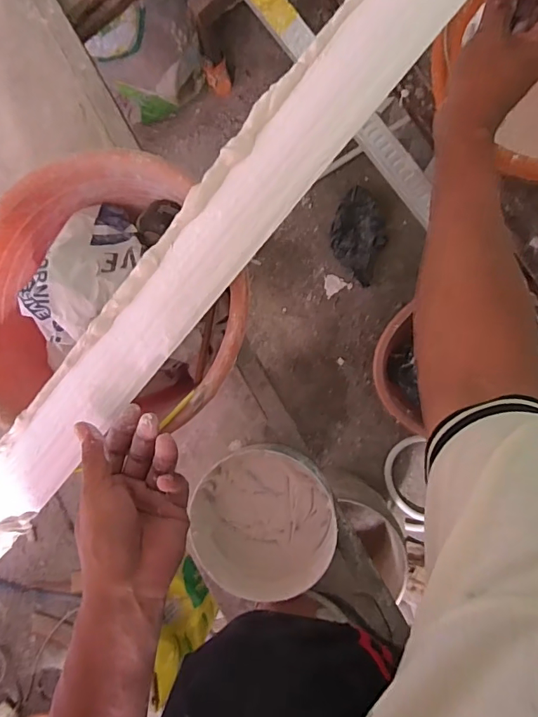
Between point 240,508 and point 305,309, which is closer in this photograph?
point 240,508

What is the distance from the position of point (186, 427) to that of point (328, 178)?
100.8 centimetres

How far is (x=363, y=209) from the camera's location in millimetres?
1311

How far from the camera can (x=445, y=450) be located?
0.310m

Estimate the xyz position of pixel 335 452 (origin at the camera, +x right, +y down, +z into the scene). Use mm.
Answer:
(202, 282, 1375)

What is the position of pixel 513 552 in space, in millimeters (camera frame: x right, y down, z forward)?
(121, 96, 226)

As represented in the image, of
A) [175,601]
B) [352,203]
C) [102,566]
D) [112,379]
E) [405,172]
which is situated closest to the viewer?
[102,566]

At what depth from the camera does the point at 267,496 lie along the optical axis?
1.964ft

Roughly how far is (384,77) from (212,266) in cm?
19.5

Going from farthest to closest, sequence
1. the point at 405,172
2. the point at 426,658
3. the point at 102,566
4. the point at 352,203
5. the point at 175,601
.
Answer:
the point at 352,203
the point at 175,601
the point at 405,172
the point at 102,566
the point at 426,658

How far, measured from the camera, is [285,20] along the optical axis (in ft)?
1.941

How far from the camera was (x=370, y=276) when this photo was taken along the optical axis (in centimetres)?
134.3

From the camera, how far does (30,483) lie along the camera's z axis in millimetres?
423

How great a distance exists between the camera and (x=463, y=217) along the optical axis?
15.46 inches

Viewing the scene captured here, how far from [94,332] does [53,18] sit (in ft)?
1.676

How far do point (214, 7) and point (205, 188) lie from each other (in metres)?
0.992

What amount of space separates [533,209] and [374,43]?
16.29 inches

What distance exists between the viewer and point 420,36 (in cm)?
33.8

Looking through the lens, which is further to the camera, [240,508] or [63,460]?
[240,508]

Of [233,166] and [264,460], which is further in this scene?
[264,460]

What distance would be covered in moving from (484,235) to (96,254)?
0.360 metres

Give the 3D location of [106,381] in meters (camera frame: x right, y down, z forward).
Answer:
(-0.143, 0.020, 0.401)

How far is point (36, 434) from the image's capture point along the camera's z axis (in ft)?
1.376
